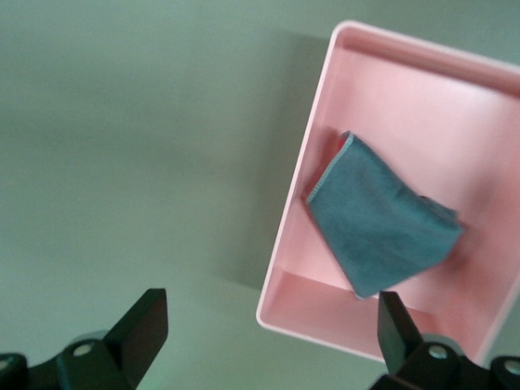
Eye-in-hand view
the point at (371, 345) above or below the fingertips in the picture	below
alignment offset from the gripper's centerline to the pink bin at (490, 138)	right 23.0 cm; up 6.5 cm
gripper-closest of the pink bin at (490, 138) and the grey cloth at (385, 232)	grey cloth
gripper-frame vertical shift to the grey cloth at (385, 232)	down 4.8 cm
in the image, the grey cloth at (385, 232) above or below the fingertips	above
